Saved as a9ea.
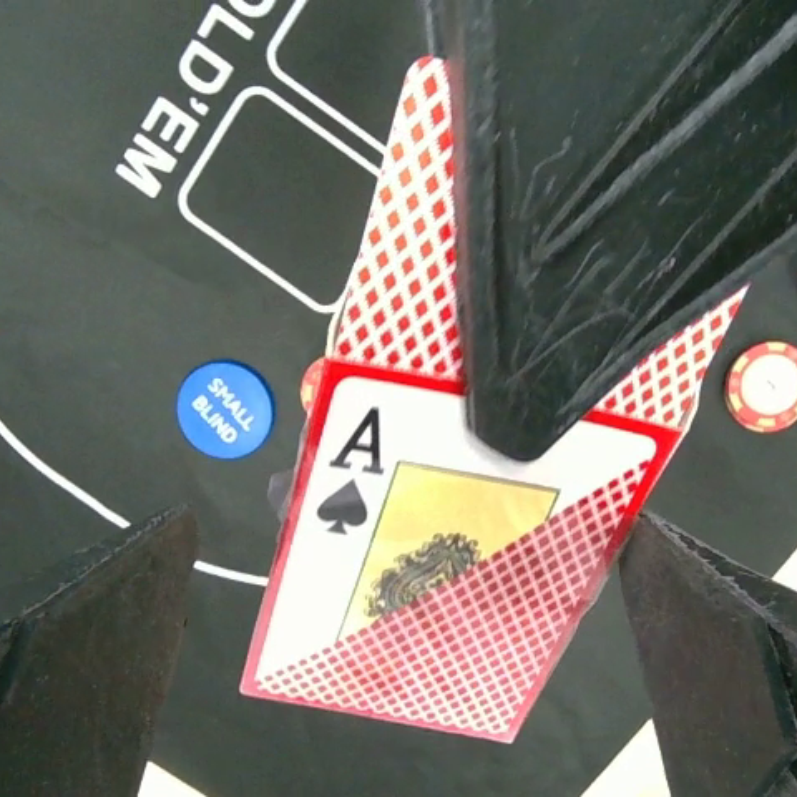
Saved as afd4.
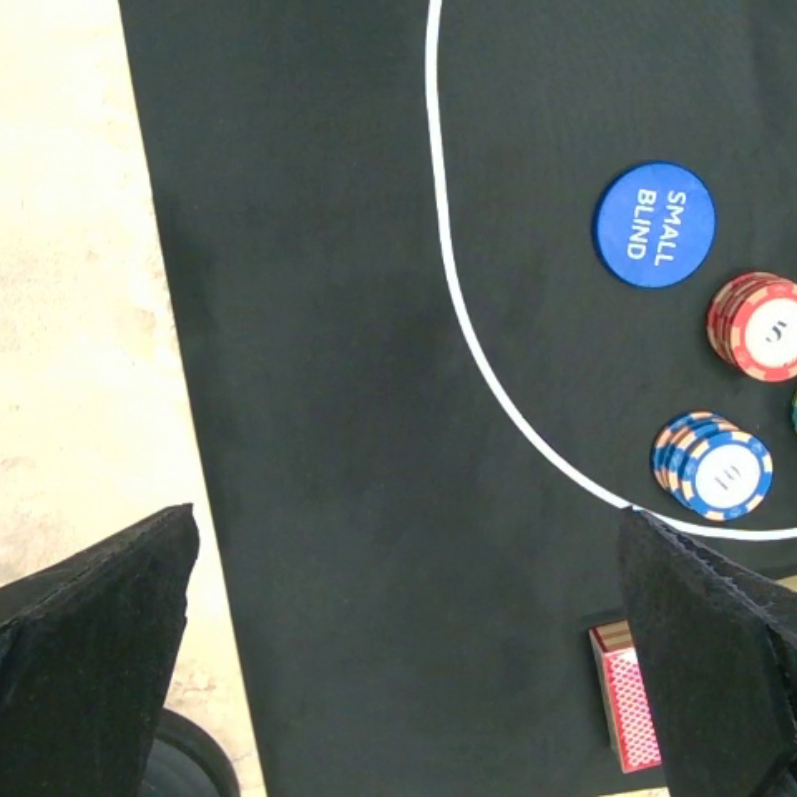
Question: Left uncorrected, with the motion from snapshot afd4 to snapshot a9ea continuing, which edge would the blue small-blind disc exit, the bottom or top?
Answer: bottom

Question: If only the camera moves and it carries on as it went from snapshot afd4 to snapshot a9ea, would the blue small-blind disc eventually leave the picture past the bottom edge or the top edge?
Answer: the bottom edge

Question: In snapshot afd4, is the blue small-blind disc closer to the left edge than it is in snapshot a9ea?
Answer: no

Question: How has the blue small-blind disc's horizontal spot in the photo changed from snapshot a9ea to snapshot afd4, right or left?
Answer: right

